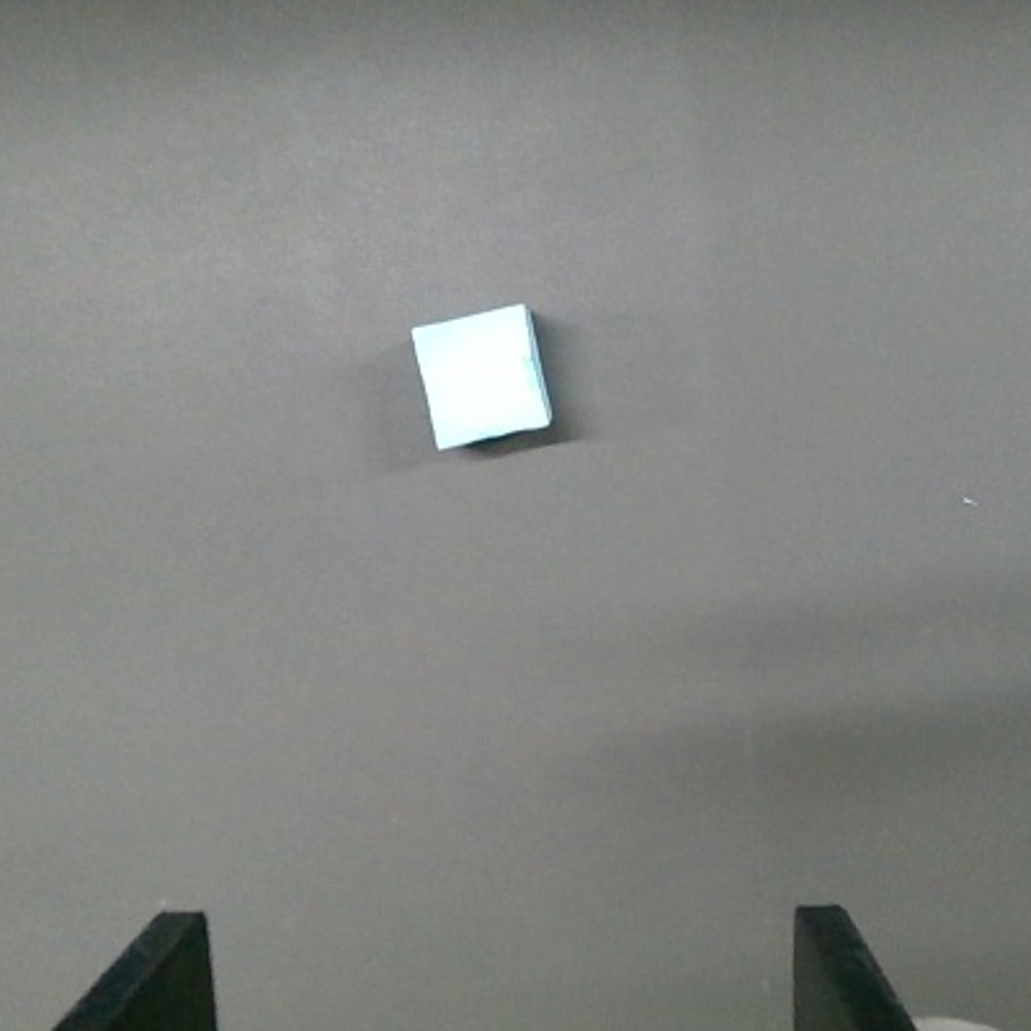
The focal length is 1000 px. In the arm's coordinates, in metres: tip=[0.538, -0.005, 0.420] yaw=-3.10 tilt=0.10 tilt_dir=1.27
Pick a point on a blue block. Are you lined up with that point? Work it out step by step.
Blue block: at (483, 380)
Going straight down, the gripper lands at: (576, 569)
Gap right in the picture ≈ -0.045 m
Gap up in the picture ≈ 0.107 m
Picture right, in the arm's axes = (cos(yaw), sin(yaw)) = (cos(-3.10), sin(-3.10)) = (-0.999, -0.042)
Picture up, in the arm's axes = (-sin(yaw), cos(yaw)) = (0.042, -0.999)
Move = gap right × picture right + gap up × picture up = -0.045 × (-0.999, -0.042) + 0.107 × (0.042, -0.999) = (0.049, -0.105) m
New position = tip + move = (0.538, -0.005) + (0.049, -0.105) = (0.587, -0.110) m
Length of the move = √(0.049² + (-0.105)²) = 0.116 m
Lined up (within 0.02 m)? 0.116 ≥ 0.02, so no
